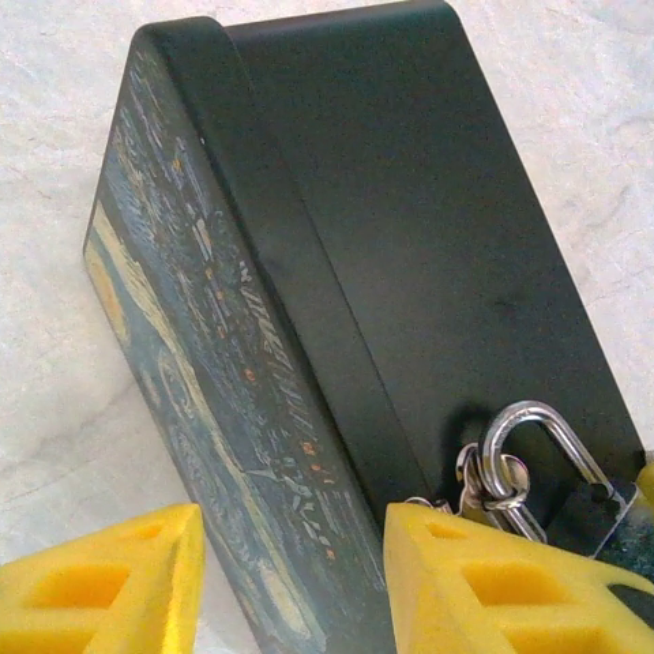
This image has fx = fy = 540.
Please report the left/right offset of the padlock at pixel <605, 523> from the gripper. right: 7 centimeters
